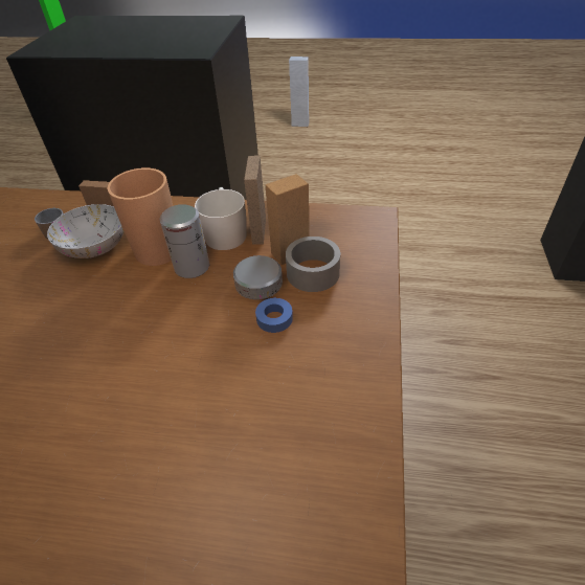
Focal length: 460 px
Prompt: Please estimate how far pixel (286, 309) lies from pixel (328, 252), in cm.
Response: 15.1

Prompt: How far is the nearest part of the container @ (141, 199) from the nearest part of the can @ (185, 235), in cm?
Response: 1.0

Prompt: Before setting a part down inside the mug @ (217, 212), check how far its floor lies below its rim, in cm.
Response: 7.5

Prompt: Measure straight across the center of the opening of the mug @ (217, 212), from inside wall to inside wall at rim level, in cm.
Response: 9.1

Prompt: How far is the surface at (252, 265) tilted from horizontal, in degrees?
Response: 0

